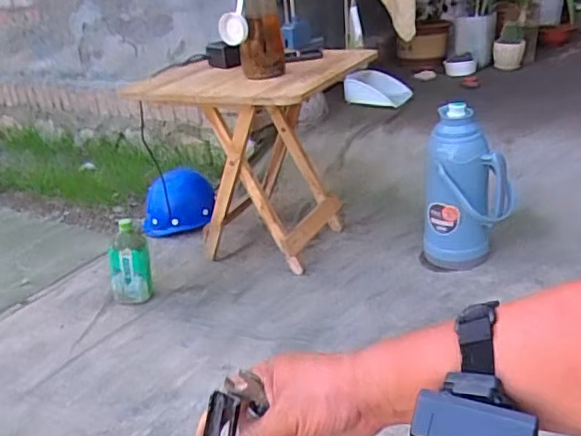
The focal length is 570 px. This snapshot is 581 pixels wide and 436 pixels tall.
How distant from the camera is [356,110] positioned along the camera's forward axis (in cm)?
212.5

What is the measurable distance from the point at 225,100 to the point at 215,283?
1.588ft

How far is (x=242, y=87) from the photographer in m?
1.24

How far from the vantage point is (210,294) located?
4.656 ft

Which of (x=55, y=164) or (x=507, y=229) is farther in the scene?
(x=55, y=164)

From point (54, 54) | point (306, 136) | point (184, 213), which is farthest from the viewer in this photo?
point (54, 54)

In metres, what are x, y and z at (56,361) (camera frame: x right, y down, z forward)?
(-0.508, 0.311, 1.241)

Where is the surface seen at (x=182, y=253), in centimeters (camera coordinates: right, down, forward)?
(-30.4, 9.8, 160.4)

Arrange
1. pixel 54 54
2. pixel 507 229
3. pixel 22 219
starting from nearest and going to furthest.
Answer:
pixel 507 229 < pixel 22 219 < pixel 54 54

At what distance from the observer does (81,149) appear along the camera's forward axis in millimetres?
2519

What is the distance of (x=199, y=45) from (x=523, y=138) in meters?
1.19

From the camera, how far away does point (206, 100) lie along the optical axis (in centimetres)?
123.5

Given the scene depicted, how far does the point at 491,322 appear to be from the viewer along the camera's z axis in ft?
1.20

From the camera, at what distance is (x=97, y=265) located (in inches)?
62.24

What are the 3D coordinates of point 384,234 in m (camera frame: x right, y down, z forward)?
(0.264, 0.046, 1.609)

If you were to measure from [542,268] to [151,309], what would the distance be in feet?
3.16

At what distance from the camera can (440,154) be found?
1.29 meters

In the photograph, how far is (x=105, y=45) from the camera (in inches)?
90.94

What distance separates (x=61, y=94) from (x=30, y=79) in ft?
0.64

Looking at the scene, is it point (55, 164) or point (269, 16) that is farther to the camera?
point (55, 164)

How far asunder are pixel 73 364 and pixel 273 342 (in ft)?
1.42

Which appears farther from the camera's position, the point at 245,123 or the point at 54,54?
the point at 54,54

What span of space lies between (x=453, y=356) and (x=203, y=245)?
130.5cm
